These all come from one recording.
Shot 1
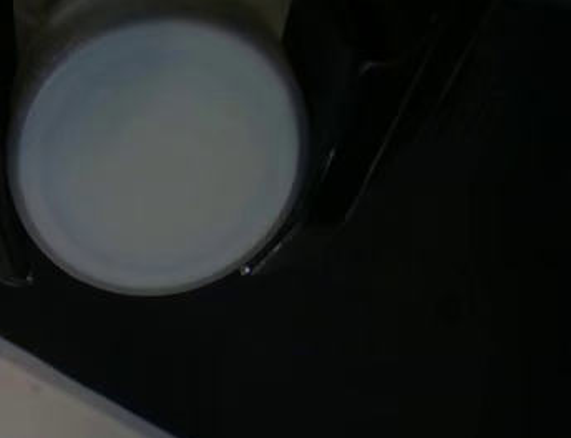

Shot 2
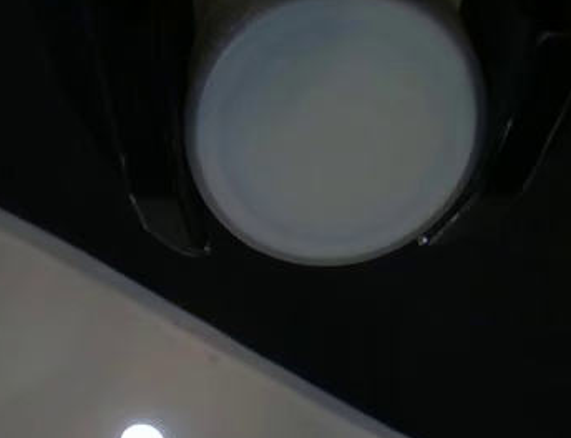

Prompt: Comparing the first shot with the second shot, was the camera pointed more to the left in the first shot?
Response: No.

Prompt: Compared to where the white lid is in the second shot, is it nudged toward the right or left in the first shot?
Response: Left.

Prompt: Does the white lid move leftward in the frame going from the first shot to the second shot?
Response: No.

